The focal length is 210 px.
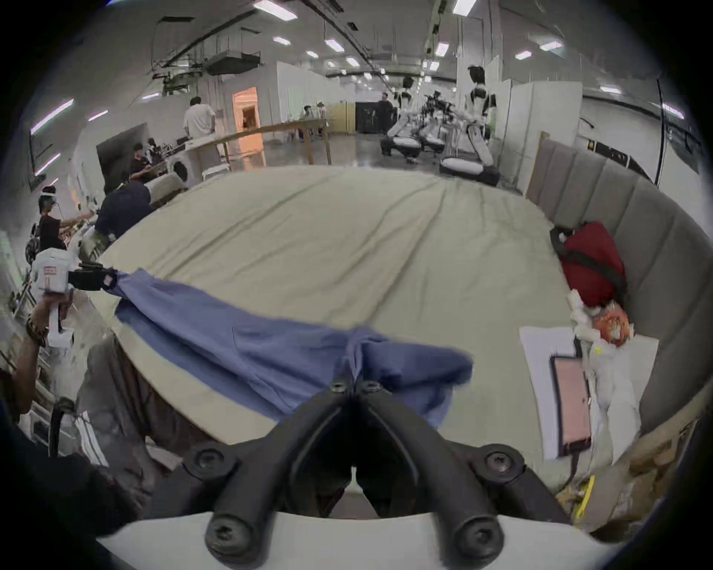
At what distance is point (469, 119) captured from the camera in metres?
1.48

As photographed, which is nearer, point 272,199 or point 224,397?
point 224,397

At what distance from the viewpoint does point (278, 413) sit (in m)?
0.17

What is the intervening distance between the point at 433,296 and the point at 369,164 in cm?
314.0

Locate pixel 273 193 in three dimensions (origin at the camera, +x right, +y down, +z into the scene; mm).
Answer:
(-304, -337, 688)

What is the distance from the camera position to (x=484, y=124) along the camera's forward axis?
1533mm

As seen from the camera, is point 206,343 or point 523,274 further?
point 523,274

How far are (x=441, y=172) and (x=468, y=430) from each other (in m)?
2.58

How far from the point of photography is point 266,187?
76.6 centimetres

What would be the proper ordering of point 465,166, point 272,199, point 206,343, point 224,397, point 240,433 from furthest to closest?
point 465,166, point 272,199, point 206,343, point 224,397, point 240,433

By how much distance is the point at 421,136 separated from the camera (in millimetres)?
3617

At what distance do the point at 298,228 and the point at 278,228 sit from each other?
52 mm

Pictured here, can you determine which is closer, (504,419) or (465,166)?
(504,419)

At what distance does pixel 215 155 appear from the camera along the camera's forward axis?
7.023 ft

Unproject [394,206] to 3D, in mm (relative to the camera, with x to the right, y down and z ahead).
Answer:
(111, -230, 579)

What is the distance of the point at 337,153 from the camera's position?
3.78 metres

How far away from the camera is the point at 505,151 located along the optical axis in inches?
96.05

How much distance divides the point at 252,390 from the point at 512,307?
0.41 m

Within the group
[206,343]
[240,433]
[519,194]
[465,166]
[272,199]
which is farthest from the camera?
[519,194]

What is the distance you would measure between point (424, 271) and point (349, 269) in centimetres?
13.6

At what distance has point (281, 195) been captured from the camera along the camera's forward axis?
66.8 centimetres

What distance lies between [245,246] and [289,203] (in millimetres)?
246

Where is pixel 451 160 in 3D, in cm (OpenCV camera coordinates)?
(106.0, -140.1, 193.6)
